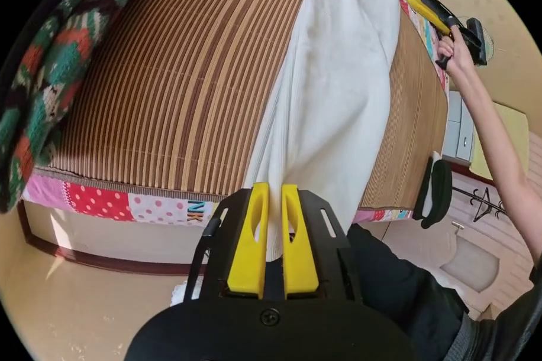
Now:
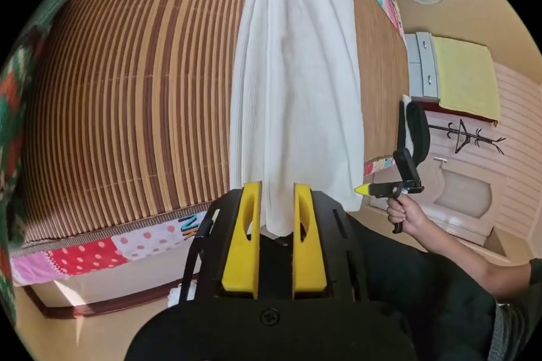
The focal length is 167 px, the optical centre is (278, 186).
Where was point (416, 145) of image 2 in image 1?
[435, 202]
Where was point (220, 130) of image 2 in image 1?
[246, 139]
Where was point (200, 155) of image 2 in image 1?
[223, 155]
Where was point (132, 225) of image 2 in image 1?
[149, 191]
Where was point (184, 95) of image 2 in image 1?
[225, 102]
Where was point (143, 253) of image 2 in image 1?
[148, 218]
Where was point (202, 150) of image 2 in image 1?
[226, 151]
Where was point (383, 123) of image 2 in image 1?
[406, 174]
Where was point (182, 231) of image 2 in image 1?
[188, 211]
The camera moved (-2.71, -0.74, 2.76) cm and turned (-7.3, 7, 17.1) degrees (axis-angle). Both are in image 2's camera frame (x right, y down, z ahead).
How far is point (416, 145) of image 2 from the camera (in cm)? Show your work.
Match in image 1: (435, 202)
Lens distortion: too large to triangulate
Estimated depth: about 67.1 cm
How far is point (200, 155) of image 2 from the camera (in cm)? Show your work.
Match in image 1: (223, 155)
Lens distortion: too large to triangulate
Estimated depth: about 20.6 cm
